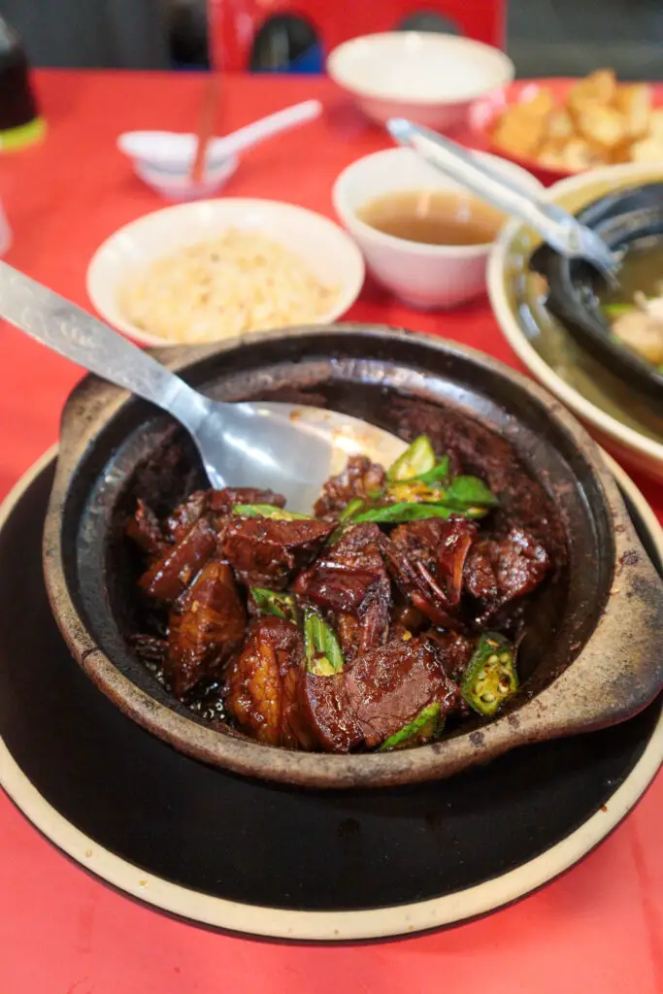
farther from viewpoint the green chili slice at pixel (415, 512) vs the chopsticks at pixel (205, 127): the chopsticks
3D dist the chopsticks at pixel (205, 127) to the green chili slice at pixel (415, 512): 33.0 cm
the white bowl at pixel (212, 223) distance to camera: 47.9 cm
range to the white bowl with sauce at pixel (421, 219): 47.1 cm
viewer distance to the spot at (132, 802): 25.8 cm
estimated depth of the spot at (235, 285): 42.9 cm
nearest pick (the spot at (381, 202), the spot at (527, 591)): the spot at (527, 591)
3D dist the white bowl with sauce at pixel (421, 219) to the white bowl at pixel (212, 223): 10.9 cm
